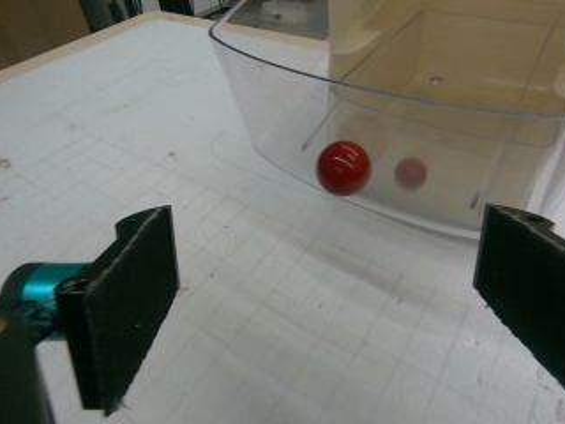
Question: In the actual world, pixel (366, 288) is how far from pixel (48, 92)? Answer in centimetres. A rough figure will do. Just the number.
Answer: 43

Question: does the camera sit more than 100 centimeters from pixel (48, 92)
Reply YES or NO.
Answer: NO

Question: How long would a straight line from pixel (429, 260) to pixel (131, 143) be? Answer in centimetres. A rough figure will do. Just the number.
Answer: 27

